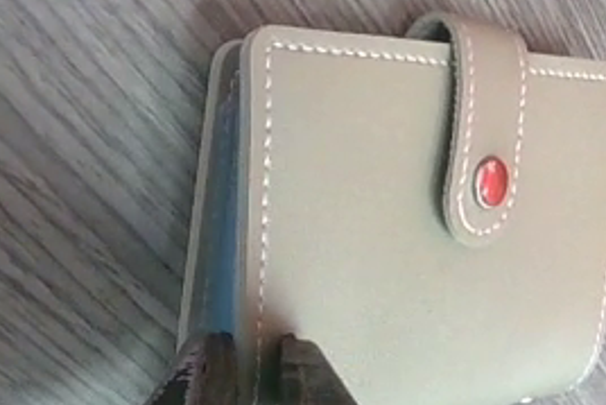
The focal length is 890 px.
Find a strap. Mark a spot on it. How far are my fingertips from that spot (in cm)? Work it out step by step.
Where the fingertips would meet: pixel (253, 356), depth ≈ 14.9 cm
Strap: pixel (489, 55), depth ≈ 16.3 cm
Ahead = object depth - fingertip depth = 16.3 - 14.9 = 1.4 cm
Right of the fingertips ≈ 4.3 cm
Down from the fingertips ≈ -5.3 cm
Distance = √(ahead² + right² + down²) = √(1.4² + 4.3² + (-5.3)²) = 7.0 cm
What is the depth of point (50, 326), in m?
0.15
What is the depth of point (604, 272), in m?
0.20
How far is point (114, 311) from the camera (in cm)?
15.2
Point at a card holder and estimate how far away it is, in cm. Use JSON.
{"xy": [410, 195], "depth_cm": 16.1}
